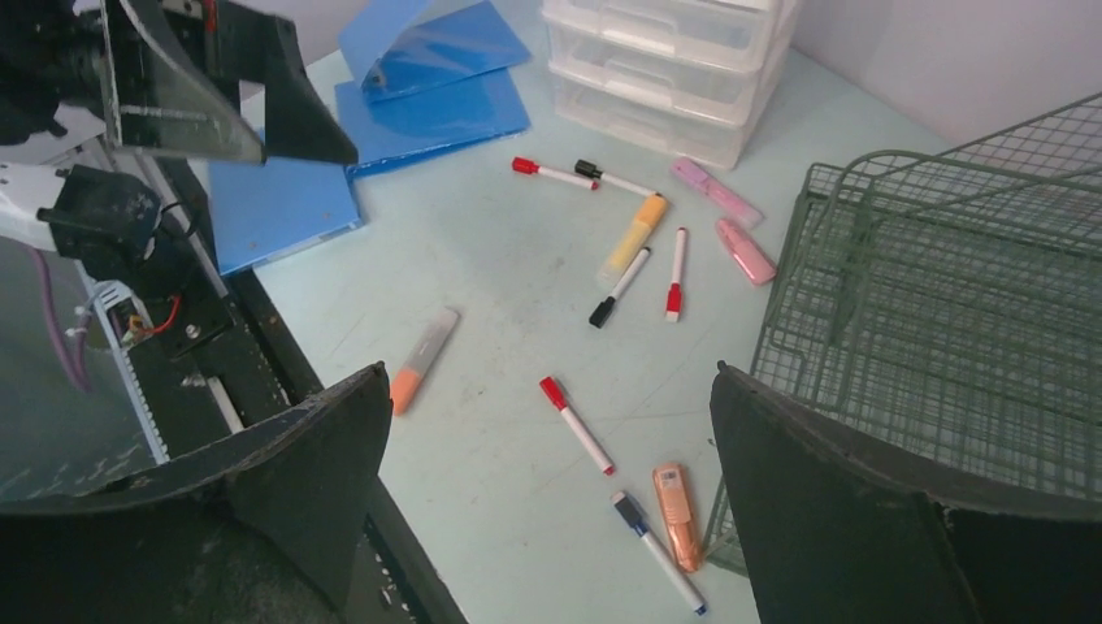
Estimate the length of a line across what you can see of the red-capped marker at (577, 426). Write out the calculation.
True size ≈ 10.4 cm
Edge pixels: (544, 378), (610, 473)
Size in the image = √((610 − 544)² + (473 − 378)²) = 116 px
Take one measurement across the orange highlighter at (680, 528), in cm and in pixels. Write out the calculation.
True size ≈ 8.6 cm
Edge pixels: (666, 463), (690, 572)
Size in the image = √((690 − 666)² + (572 − 463)²) = 112 px
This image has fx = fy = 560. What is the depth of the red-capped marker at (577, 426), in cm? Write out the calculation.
Distance = focal length × true size ÷ size in the image = 560 × 10.4 ÷ 116 = 50.2 cm
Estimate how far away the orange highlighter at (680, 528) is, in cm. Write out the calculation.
Distance = focal length × true size ÷ size in the image = 560 × 8.6 ÷ 112 = 43.0 cm
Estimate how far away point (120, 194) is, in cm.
51.9
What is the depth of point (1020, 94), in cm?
54.6
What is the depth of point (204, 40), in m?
0.364
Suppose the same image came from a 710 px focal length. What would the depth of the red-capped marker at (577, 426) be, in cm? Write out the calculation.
Distance = focal length × true size ÷ size in the image = 710 × 10.4 ÷ 116 = 63.7 cm
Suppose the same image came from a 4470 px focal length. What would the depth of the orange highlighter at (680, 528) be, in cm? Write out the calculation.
Distance = focal length × true size ÷ size in the image = 4470 × 8.6 ÷ 112 = 343.2 cm
